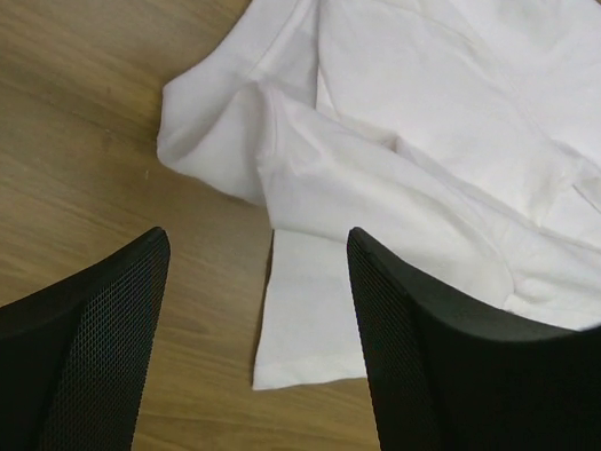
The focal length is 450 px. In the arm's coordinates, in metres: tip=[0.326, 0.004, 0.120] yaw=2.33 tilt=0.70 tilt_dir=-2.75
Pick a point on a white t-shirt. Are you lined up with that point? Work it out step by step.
White t-shirt: pixel (417, 87)
Where the gripper would land, going straight down: (209, 176)
Gap right in the image: about 0.128 m
Gap up in the image: about 0.047 m
Image right, in the arm's axes = (cos(yaw), sin(yaw)) = (cos(2.33), sin(2.33)) = (-0.688, 0.725)
Image up, in the arm's axes = (-sin(yaw), cos(yaw)) = (-0.725, -0.688)
Move = gap right * image right + gap up * image up = 0.128 * (-0.688, 0.725) + 0.047 * (-0.725, -0.688) = (-0.122, 0.060) m
Target = tip + move = (0.326, 0.004) + (-0.122, 0.060) = (0.204, 0.064) m
Length of the move = sqrt((-0.122)^2 + 0.060^2) = 0.136 m
Lined up (within 0.02 m)? 0.136 >= 0.02, so no
